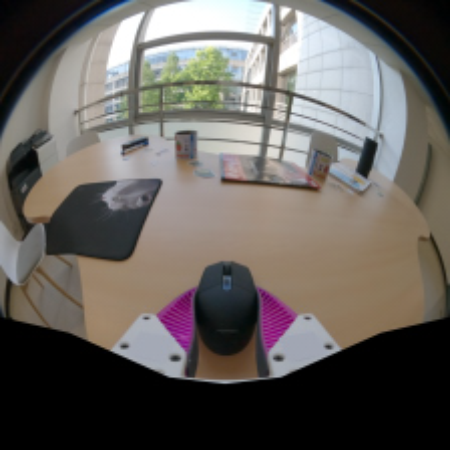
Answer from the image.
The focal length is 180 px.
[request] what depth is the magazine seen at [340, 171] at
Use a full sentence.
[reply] From the viewpoint of this photo, the magazine seen at [340, 171] is 0.580 metres away.
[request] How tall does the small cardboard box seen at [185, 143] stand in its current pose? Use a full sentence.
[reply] In this pose, the height of the small cardboard box seen at [185, 143] is 0.082 metres.
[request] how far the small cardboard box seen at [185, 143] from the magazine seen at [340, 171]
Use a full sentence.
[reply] Measured point to point, the small cardboard box seen at [185, 143] and the magazine seen at [340, 171] are 0.597 metres apart.
